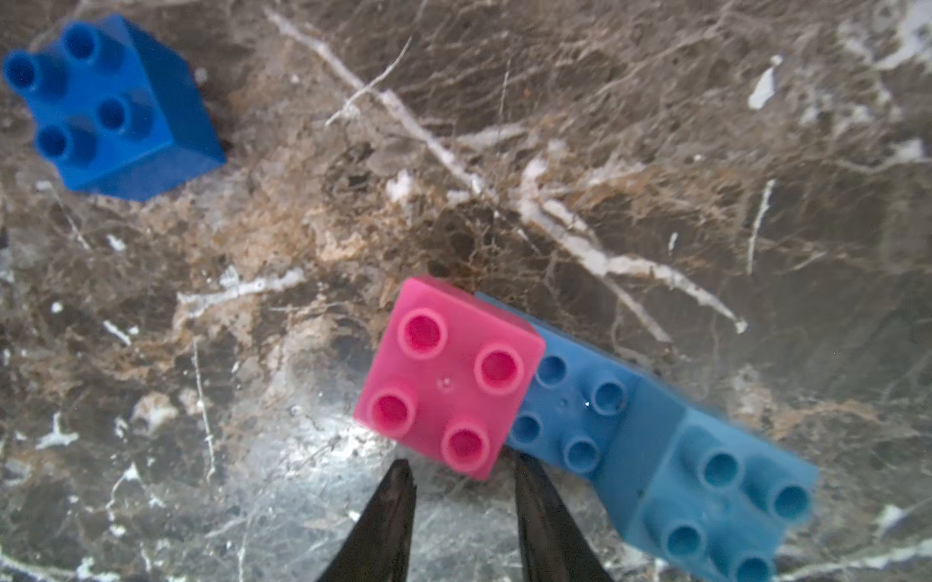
After a top-bottom mirror of this image, would the blue brick seen at (108, 89) sit in the right or left half? left
Measuring distance in pixels from the image's bottom edge, which of the blue brick seen at (108, 89) or the pink brick seen at (457, 356) is farther? the blue brick
Which way do you tap the blue brick seen at (108, 89), right or left in this view, to open the gap between it and the pink brick seen at (457, 356)? left
